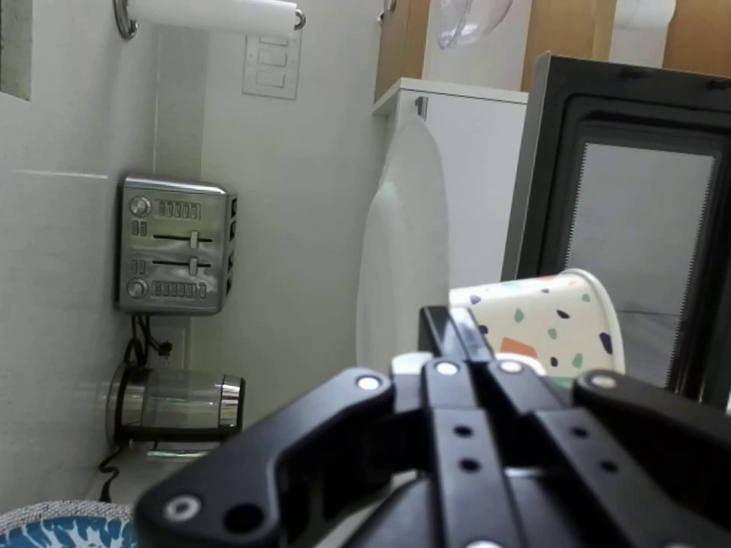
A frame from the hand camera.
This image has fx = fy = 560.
In this image, the depth of the toaster at x=173, y=243 is roughly 3 ft.
The straight-line distance between the surface at x=610, y=469 and the surface at x=325, y=163 is 4 ft.
From the camera's viewpoint, the closer of the surface at x=660, y=80 and the surface at x=298, y=264 is the surface at x=660, y=80.
From where the picture was taken, the surface at x=327, y=307 is about 4 ft away.
The surface at x=161, y=351 sits 4 ft from the camera.
In terms of distance to the camera, between the surface at x=610, y=469 and the surface at x=325, y=163 the larger belongs to the surface at x=325, y=163.
